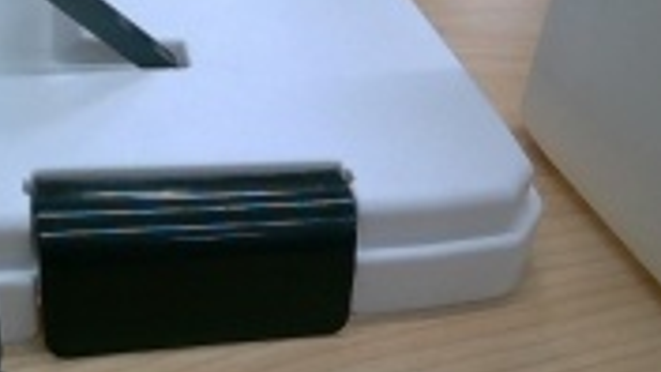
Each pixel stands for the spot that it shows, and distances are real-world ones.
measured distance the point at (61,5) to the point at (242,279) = 8 centimeters
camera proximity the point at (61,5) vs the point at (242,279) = The point at (242,279)
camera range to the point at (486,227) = 19 centimeters
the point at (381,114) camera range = 21 centimeters
